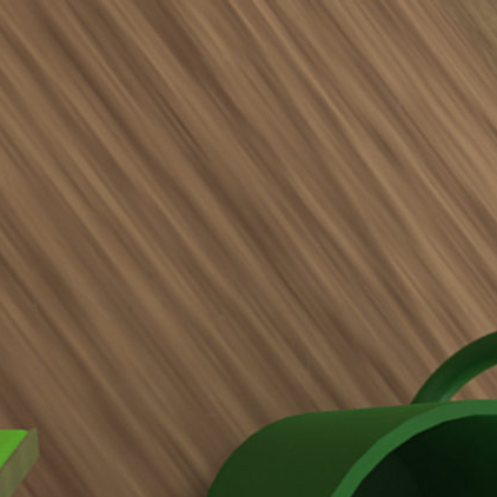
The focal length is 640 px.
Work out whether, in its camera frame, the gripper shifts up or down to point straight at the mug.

down

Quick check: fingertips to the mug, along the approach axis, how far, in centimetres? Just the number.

8.7

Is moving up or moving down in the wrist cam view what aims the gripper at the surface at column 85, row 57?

up

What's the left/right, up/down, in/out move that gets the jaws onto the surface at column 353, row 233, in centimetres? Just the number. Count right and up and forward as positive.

+2.8, +1.6, +13.2

